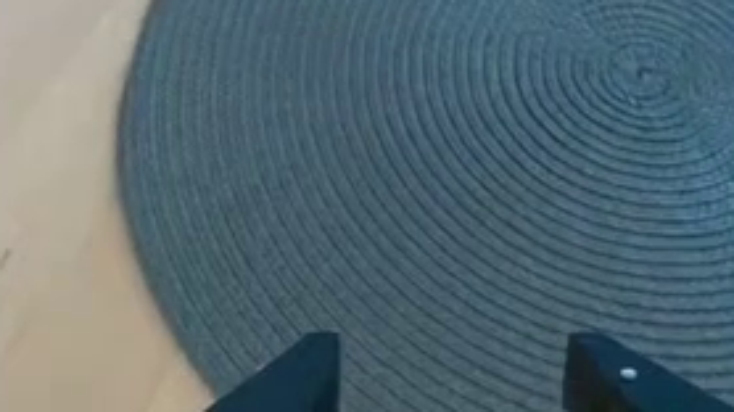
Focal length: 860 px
- What's the depth of point (550, 357) in this frame?
[a] 268mm [b] 154mm
- [a]
- Need depth of point (341, 170) from the camera.
[a] 770mm [b] 481mm [c] 187mm [d] 300mm
- [d]
- i need the depth for point (719, 349)
[a] 678mm [b] 273mm [c] 430mm [d] 173mm
- [b]
- Please tell me the depth of point (69, 112) as seen from the camera.
[a] 174mm [b] 542mm [c] 307mm [d] 956mm
- [c]
- Which is farther from the spot the photo was taken from, point (611, 294) or point (611, 96)?
[a] point (611, 294) [b] point (611, 96)
- [b]
- Can you tell how far point (732, 51) is from the camera?
[a] 502mm [b] 741mm [c] 231mm [d] 341mm
- [d]
- Please give distance of point (732, 51) from point (550, 357).
[a] 99mm [b] 250mm [c] 157mm
- [c]
- how far between point (719, 349) and point (611, 294)
[a] 8mm [b] 17mm [c] 38mm
- [c]
